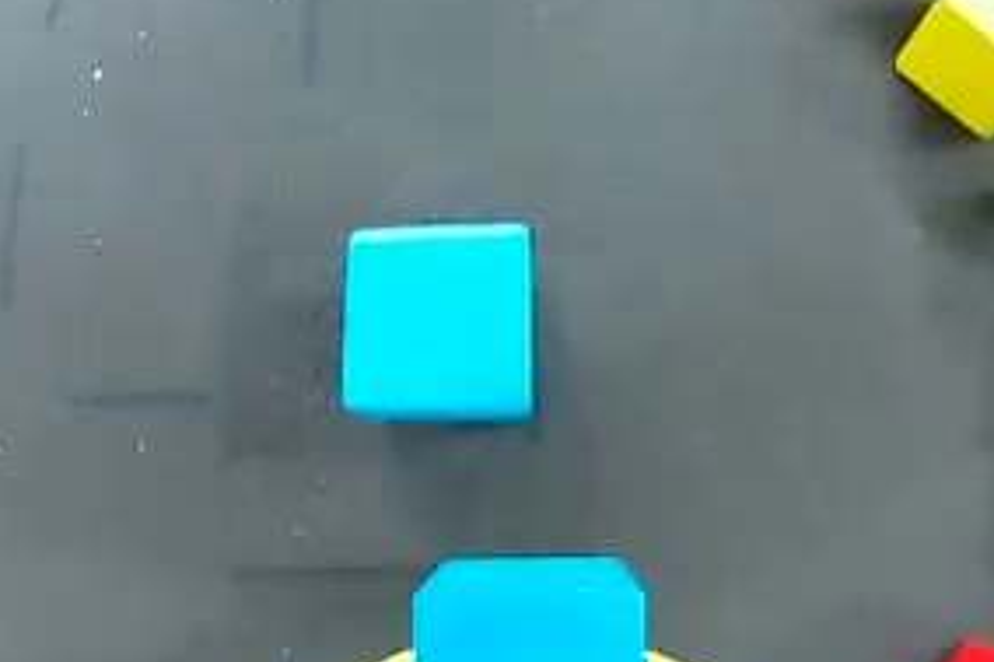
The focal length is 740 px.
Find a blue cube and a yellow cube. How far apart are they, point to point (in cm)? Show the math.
Blue cube: pixel (435, 348), depth ≈ 11.8 cm
Yellow cube: pixel (988, 50), depth ≈ 12.5 cm
Gap across the image ≈ 13.2 cm
Depth gap = 12.5 − 11.8 = 0.7 cm
Total distance = √(gap across the image² + depth gap²) = √(13.2² + 0.7²) = 13.2 cm
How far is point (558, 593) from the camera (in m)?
0.094
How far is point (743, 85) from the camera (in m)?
0.151
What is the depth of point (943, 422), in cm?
14.2
